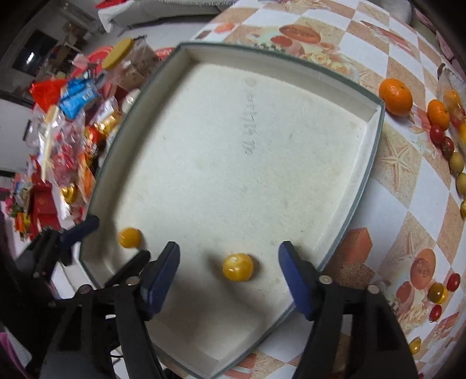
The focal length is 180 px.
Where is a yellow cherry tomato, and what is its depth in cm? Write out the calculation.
Pixel: (238, 267)
Edge pixels: (222, 267), (253, 267)
Size in the image = 253 − 222 = 31 px
Physical size ≈ 2.2 cm
Distance from the camera = focal length × physical size / size in the image = 180 × 2.2 / 31 = 12.8 cm
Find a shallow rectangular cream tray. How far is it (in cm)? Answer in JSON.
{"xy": [241, 149], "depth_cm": 14.2}
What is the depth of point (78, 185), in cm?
38.4
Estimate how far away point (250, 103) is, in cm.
14.3
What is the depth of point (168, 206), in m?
0.158
